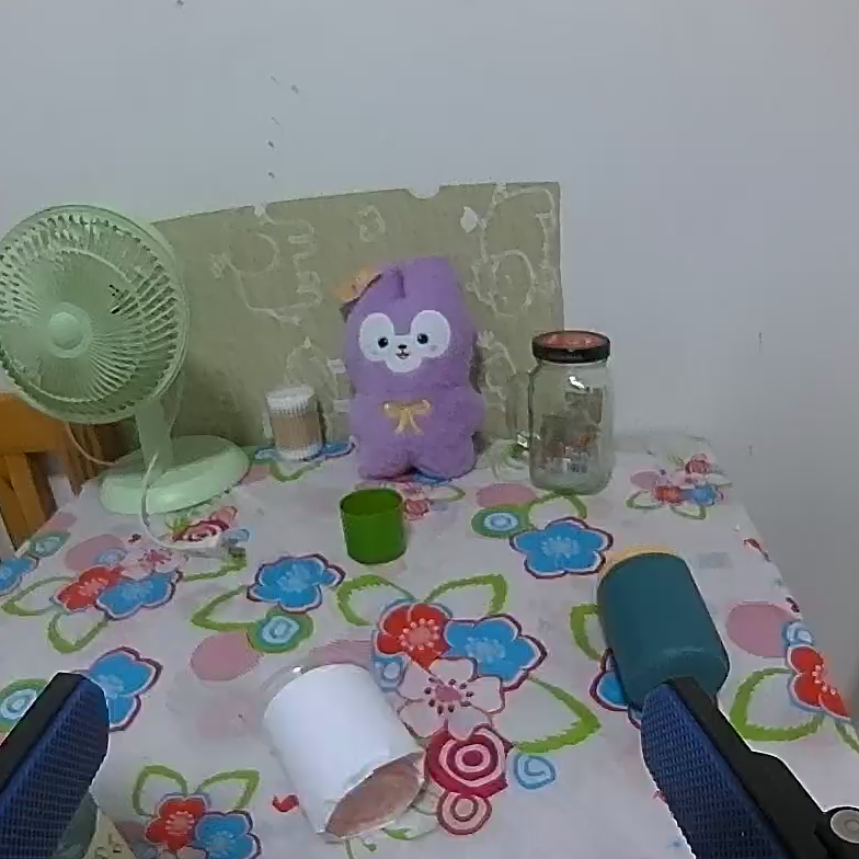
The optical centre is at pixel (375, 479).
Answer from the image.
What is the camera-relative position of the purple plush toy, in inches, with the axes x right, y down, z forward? (1.5, -6.3, 25.9)
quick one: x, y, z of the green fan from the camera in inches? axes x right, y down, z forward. (-10.2, -7.1, 21.4)
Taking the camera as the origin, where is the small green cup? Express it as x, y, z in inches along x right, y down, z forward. (0.1, 1.3, 21.3)
